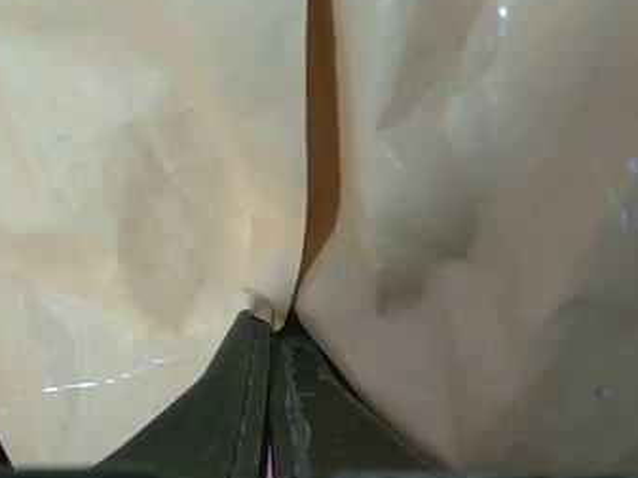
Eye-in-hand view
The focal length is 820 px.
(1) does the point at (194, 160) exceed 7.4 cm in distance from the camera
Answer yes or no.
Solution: yes
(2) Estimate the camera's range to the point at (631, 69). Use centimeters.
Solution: About 9.2 cm.
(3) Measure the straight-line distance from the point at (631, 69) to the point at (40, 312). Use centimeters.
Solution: roughly 13.6 cm
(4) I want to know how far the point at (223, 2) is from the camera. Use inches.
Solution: Around 5.3 in.
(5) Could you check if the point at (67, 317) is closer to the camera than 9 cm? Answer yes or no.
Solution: no
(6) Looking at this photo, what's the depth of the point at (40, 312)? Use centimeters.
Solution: Approximately 18.0 cm.
